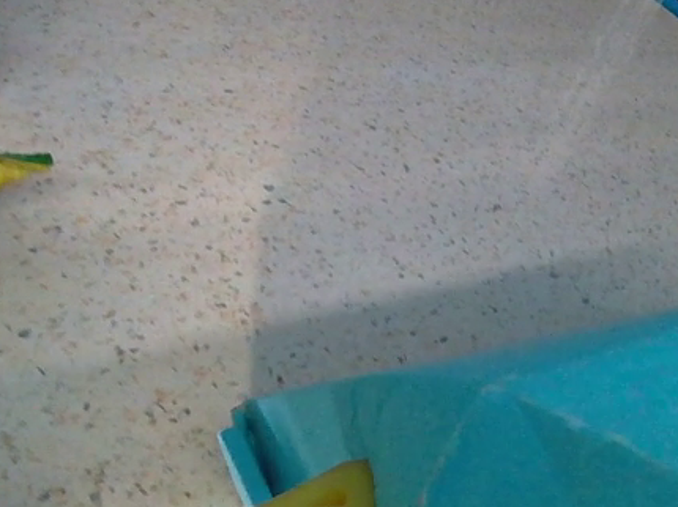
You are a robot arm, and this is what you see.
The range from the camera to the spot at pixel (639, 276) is 28.3 centimetres.
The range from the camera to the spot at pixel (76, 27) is 30.5 centimetres.
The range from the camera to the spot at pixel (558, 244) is 28.4 centimetres.
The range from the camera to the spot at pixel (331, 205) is 26.2 centimetres.
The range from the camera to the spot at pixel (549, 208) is 30.2 centimetres.
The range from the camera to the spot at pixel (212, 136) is 27.4 centimetres.
